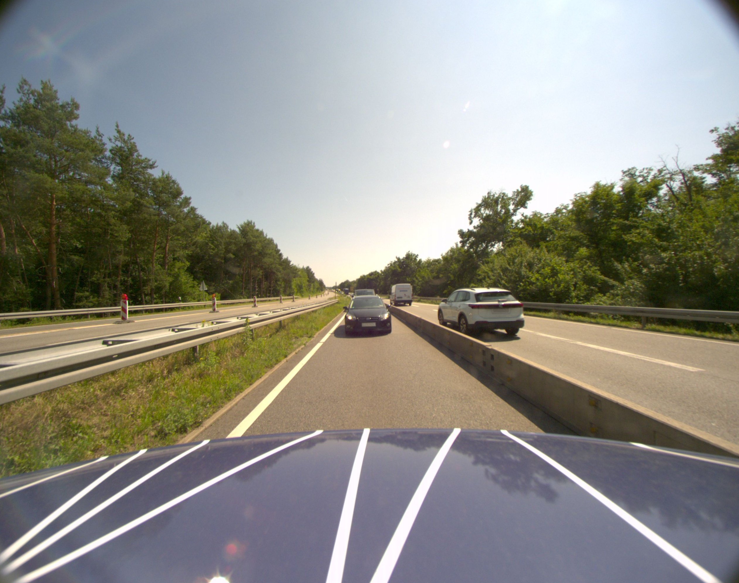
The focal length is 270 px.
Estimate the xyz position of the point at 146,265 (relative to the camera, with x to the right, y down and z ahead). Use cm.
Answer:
(-2808, -325, 3332)

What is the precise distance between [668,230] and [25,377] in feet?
67.8

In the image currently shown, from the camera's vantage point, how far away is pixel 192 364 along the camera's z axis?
4.85 metres

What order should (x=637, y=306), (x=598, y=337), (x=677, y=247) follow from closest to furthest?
(x=598, y=337)
(x=677, y=247)
(x=637, y=306)

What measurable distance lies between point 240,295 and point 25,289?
101ft

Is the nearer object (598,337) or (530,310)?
(530,310)

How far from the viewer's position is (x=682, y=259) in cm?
1052

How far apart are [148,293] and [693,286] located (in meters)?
40.8

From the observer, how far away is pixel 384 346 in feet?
27.7

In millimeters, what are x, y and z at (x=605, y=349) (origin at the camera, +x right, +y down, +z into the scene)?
(6384, 1568, 7289)

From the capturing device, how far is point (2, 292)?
688 inches

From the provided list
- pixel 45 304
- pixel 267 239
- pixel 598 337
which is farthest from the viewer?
pixel 267 239

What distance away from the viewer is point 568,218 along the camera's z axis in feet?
106

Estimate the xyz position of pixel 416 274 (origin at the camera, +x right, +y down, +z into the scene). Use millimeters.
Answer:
(11796, -4238, 68492)

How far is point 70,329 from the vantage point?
1237cm

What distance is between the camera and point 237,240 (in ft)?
143

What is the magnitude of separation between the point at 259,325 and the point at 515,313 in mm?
6635

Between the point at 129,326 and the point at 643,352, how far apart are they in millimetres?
19884

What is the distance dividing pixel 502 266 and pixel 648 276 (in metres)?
11.6

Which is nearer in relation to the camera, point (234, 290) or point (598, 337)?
point (598, 337)

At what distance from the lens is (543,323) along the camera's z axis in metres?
6.10

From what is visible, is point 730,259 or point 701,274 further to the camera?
point 730,259

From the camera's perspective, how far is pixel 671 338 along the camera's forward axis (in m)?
8.40
